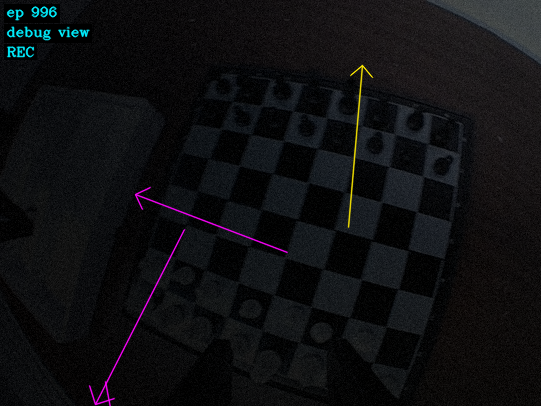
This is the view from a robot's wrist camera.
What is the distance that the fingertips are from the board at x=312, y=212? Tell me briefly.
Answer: The gap from the gripper tips to the board at x=312, y=212 is around 15.0 cm.
